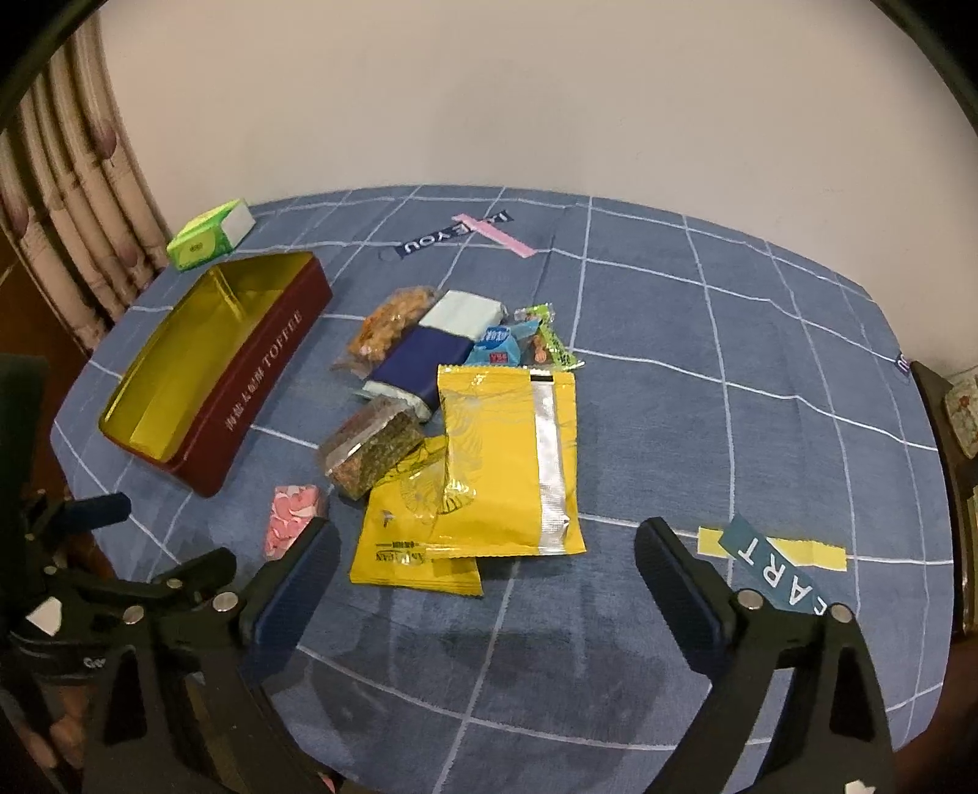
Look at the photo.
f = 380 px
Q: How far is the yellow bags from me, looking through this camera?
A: 16.9 centimeters
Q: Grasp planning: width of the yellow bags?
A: 6.2 centimeters
